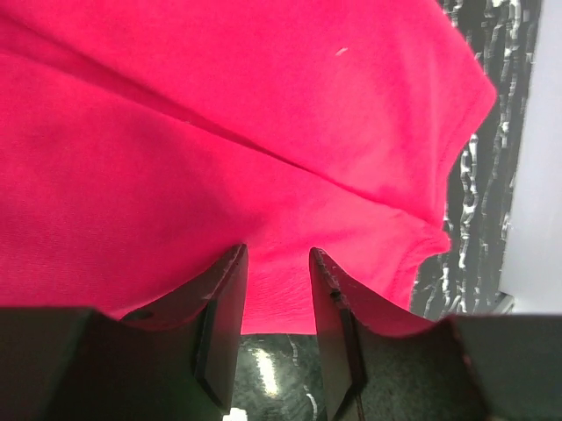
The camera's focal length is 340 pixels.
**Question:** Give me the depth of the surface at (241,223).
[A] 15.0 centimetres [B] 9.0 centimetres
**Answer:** A

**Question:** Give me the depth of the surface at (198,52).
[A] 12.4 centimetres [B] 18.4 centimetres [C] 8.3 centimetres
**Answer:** A

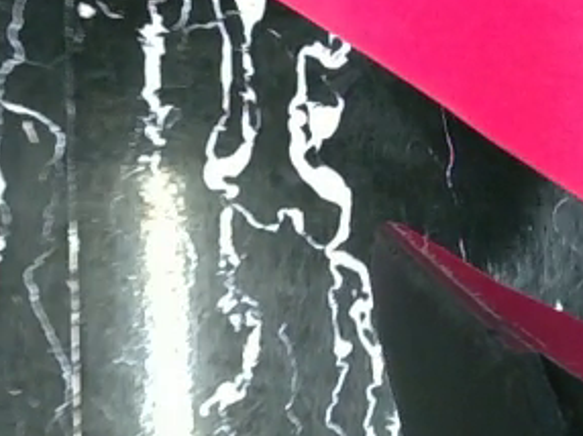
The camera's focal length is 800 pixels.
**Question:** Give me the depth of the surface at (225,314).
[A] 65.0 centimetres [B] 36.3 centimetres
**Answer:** B

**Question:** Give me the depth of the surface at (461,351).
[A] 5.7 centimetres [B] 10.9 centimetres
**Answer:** B

